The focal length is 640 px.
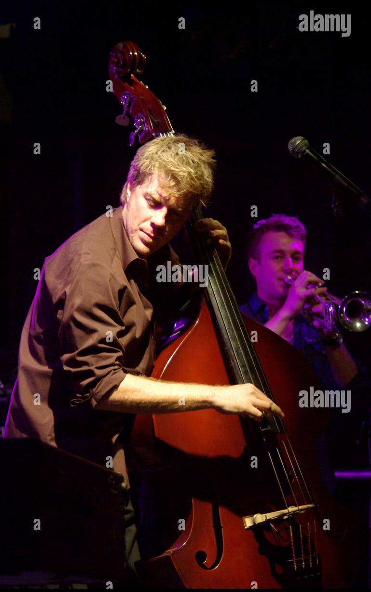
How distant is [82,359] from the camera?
2068mm

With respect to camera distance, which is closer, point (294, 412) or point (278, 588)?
point (278, 588)

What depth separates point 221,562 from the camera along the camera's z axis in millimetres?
2021

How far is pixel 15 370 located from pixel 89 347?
2.66m

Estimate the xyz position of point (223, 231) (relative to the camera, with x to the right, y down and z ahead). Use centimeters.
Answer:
(16, -28, 272)

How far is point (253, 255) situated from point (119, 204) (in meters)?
1.52

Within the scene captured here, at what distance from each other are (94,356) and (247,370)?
60 centimetres

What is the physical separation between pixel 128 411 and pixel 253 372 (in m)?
0.52

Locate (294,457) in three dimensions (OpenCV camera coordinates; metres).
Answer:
(0.39, 0.59, 2.31)

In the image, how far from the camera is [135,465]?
2.25 meters

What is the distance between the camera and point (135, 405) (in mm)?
2075

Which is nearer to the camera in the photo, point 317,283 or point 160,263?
point 160,263

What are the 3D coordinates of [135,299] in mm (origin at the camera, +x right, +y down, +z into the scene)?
(-186, 13, 2355)

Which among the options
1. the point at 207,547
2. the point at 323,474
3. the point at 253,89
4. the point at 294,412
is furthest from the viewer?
the point at 253,89

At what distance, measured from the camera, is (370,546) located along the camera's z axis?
332 centimetres

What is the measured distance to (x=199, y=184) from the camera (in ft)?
7.85

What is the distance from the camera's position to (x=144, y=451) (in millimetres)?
2186

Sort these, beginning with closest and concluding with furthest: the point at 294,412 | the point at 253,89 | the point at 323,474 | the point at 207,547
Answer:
the point at 207,547 → the point at 294,412 → the point at 323,474 → the point at 253,89

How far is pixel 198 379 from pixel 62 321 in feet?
1.76

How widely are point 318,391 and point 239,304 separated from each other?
193cm

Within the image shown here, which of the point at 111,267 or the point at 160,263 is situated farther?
the point at 160,263

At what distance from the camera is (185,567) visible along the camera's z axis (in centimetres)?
198

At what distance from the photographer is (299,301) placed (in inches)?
131
